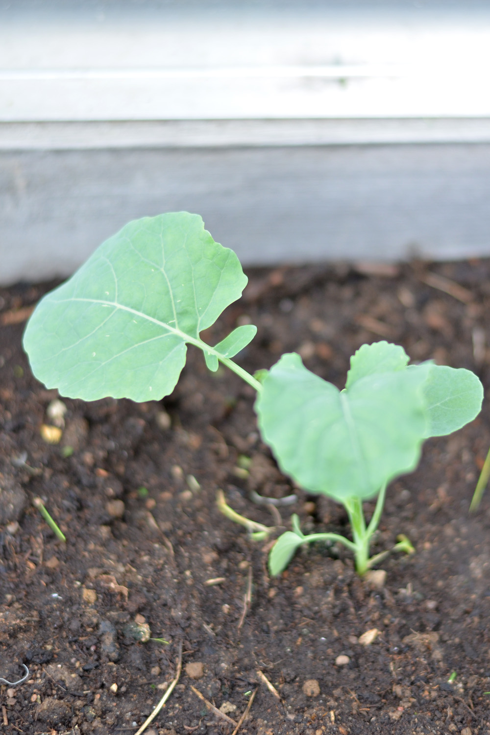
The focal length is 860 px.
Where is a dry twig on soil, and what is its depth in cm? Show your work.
Location: (247, 598)
Endpoints: (239, 630), (251, 567)
Apparent size = sqrt((251 - 239)^2 + (630 - 567)^2) = 64 px
Physical size: about 2.0 cm
Depth = focal length * physical size / apparent size = 860 * 2.0 / 64 = 26.9 cm
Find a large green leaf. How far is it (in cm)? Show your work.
Location: (134, 311)
Endpoints: (43, 381), (220, 245)
Apparent size = sqrt((220 - 43)^2 + (381 - 245)^2) = 223 px
Physical size: about 6.7 cm
Depth = focal length * physical size / apparent size = 860 * 6.7 / 223 = 25.8 cm
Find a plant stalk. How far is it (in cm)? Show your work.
Location: (363, 530)
Endpoints: (360, 575), (383, 485)
Apparent size = sqrt((383 - 360)^2 + (575 - 485)^2) = 93 px
Physical size: about 2.8 cm
Depth = focal length * physical size / apparent size = 860 * 2.8 / 93 = 25.9 cm
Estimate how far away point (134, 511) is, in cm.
29.0
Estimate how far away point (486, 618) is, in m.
0.268
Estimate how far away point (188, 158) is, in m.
0.326
